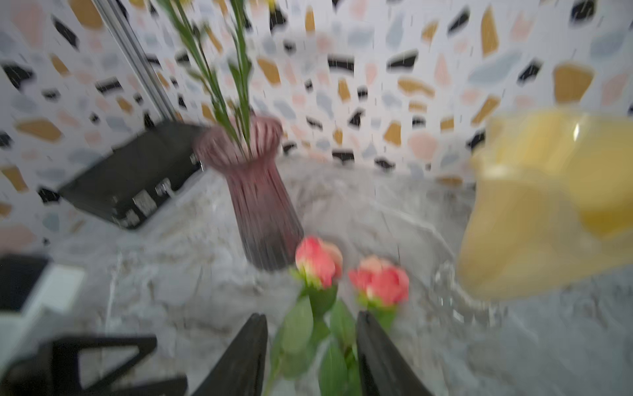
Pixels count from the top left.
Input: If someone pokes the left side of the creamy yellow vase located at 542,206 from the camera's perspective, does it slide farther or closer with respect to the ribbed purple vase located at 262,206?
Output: farther
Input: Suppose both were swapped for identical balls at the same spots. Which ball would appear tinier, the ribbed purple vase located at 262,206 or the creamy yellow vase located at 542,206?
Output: the ribbed purple vase
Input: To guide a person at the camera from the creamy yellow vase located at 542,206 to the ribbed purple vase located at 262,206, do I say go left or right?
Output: left
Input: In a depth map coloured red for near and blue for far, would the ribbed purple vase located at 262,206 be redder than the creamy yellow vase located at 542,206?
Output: no
